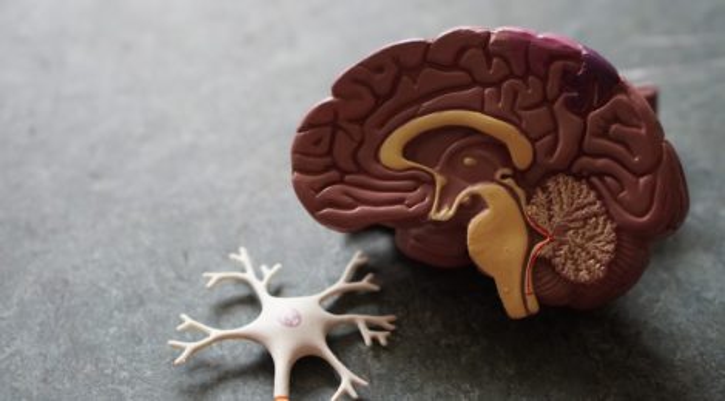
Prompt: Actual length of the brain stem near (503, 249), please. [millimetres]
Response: 49

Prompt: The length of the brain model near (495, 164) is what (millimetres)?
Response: 140

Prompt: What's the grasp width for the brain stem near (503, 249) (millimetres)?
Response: 21

